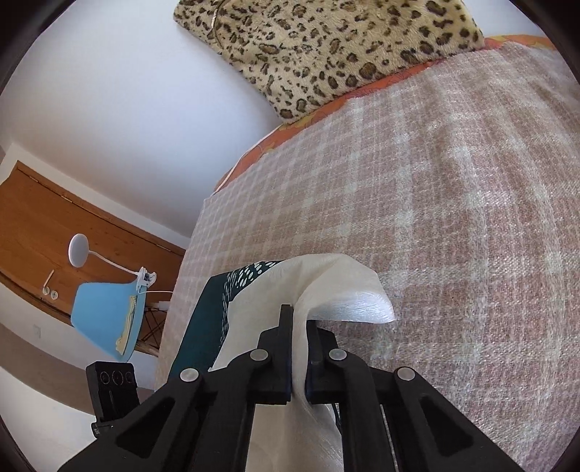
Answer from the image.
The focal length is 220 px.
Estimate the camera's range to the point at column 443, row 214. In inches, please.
4.1 inches
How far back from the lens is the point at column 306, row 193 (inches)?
8.4 inches
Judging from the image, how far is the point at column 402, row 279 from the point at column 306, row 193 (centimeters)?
13.5 centimeters
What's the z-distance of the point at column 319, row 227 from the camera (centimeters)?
18.0 centimeters
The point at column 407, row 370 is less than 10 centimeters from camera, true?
yes
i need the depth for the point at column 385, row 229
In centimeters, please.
13.2 centimeters
